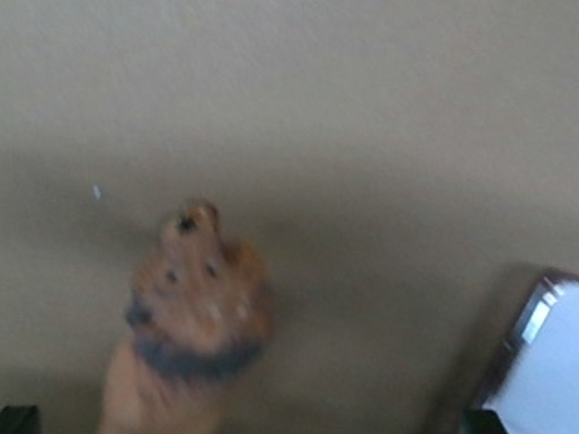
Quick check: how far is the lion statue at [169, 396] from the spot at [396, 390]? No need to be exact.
8 cm
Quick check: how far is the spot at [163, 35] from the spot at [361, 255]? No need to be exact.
9 cm
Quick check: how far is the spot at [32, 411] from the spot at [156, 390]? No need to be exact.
4 cm
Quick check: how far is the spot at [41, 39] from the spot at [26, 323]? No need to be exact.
9 cm
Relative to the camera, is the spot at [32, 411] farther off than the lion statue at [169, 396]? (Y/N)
N
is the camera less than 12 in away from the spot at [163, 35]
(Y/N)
Y
